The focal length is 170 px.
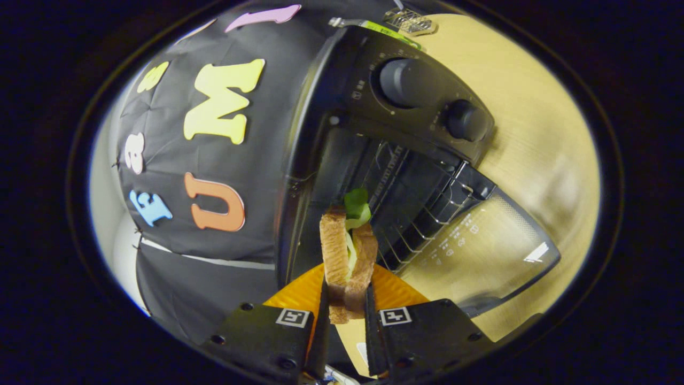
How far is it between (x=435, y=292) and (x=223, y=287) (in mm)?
998

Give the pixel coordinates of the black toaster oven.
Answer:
(374, 139)

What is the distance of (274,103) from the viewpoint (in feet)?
1.500

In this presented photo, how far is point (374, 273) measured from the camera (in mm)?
112

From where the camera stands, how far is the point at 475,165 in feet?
0.490

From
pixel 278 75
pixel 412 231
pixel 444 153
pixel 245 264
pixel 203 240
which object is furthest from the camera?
pixel 245 264

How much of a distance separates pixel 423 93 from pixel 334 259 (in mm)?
129

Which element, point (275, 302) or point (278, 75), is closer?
point (275, 302)

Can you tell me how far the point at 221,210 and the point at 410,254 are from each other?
725 mm

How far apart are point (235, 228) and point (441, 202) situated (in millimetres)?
785

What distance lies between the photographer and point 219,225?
0.613 metres

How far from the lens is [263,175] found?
1.887 ft

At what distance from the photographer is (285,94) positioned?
1.477 ft

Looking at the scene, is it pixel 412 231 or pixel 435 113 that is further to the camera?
pixel 412 231

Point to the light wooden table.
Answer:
[544, 139]

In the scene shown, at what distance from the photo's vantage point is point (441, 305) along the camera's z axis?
58mm

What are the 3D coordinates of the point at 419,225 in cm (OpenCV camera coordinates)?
(9.1, 4.4, 19.9)

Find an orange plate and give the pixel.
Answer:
(293,291)

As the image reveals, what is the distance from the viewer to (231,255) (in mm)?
706

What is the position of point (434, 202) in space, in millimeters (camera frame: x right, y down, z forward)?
(102, 11, 182)

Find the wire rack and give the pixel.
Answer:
(422,213)
